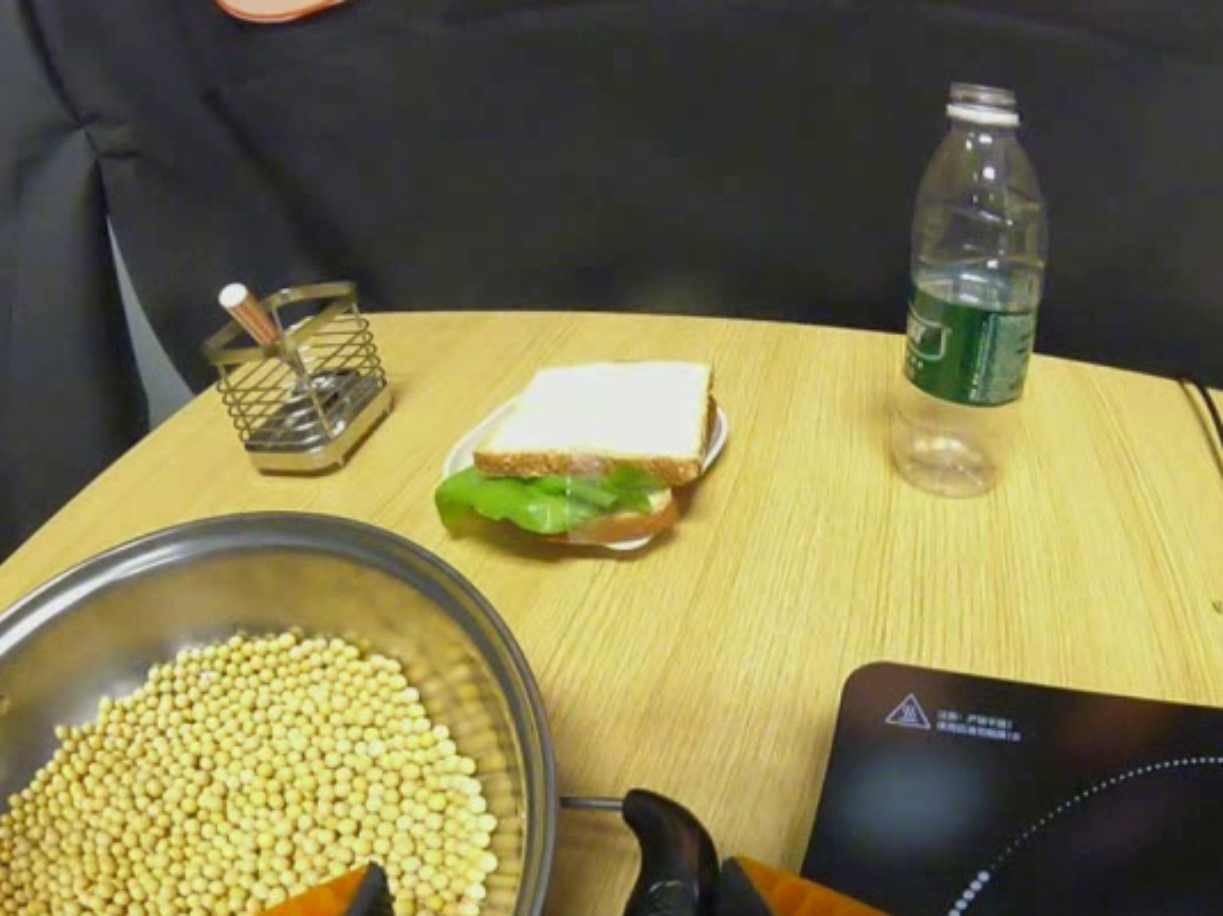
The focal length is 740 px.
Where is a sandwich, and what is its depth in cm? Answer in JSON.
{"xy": [587, 459], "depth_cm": 31.6}
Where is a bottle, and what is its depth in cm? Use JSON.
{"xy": [983, 214], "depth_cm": 22.7}
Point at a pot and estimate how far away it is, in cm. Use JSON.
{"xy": [250, 573], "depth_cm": 25.1}
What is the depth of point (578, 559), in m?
0.34
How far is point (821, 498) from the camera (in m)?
0.34
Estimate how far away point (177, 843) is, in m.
0.21
